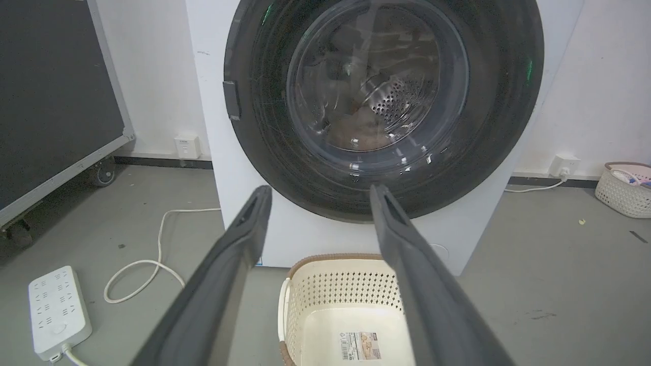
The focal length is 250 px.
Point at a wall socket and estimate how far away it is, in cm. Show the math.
Location: (566, 160)
Opposite edges: (559, 177), (569, 154)
Apparent size = sqrt((569 - 559)^2 + (177 - 154)^2) = 25 px
Physical size ≈ 10.6 cm
Depth = focal length * physical size / apparent size = 250 * 10.6 / 25 = 106.0 cm
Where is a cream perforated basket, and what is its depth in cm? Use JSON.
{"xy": [342, 323], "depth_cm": 56.4}
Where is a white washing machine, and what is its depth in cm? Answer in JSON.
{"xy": [367, 92], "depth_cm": 45.2}
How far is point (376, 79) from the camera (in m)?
0.439
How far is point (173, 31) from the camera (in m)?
0.818
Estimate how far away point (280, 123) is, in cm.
43.9
